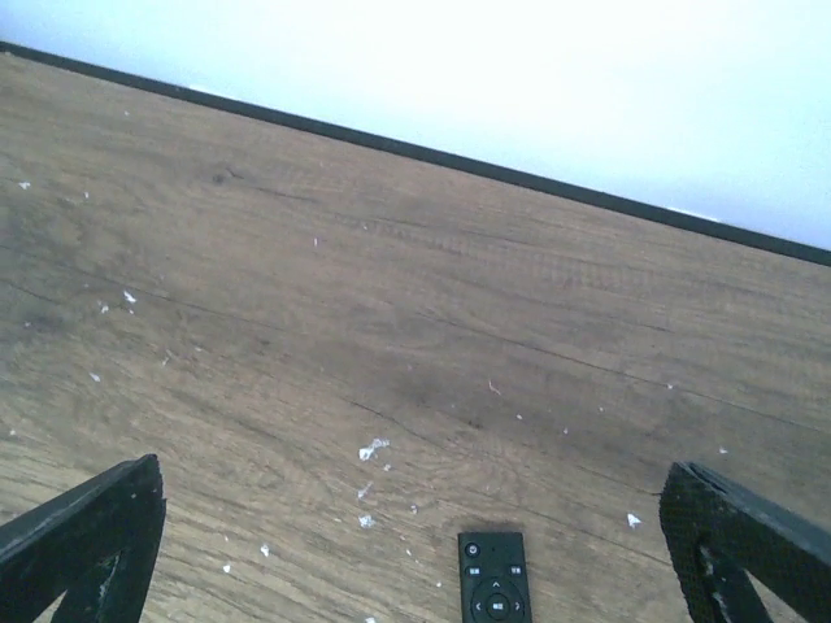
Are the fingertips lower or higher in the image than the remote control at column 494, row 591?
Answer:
higher
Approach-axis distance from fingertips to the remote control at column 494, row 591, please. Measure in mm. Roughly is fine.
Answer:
121
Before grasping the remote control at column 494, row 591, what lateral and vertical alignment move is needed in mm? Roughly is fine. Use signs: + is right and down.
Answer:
[+43, +195]
